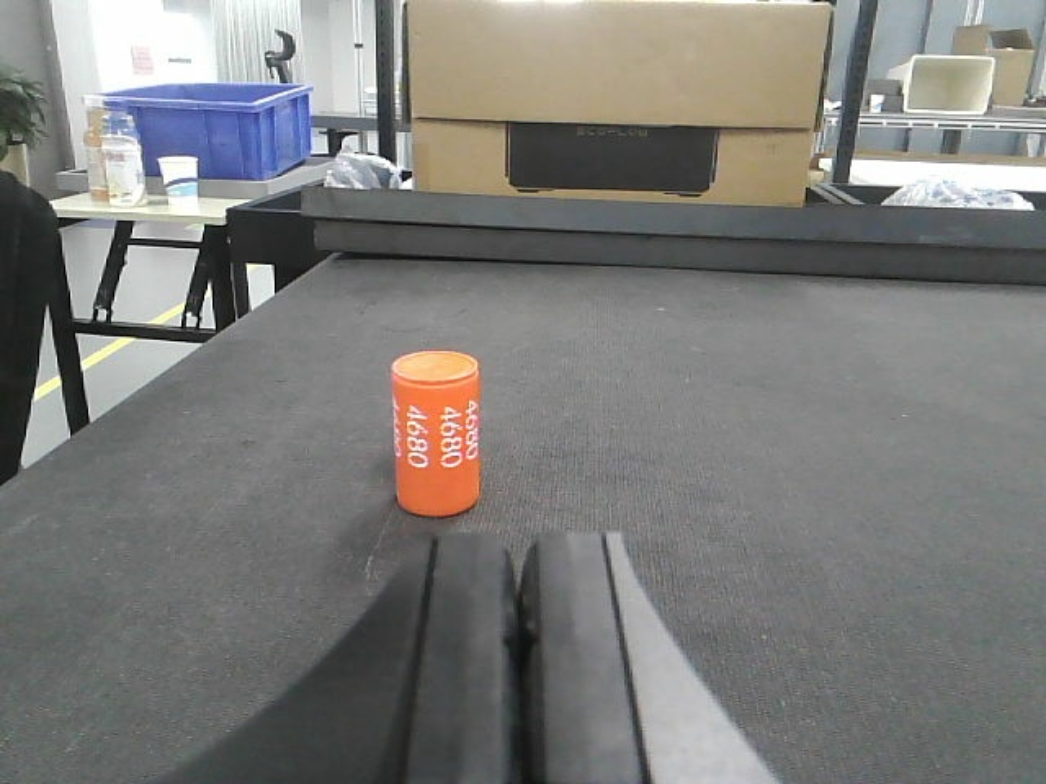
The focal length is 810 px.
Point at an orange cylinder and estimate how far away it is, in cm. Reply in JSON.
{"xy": [437, 432], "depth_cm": 41.6}
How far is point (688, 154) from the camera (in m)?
0.942
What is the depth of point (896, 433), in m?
0.549
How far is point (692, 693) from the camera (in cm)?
7.9
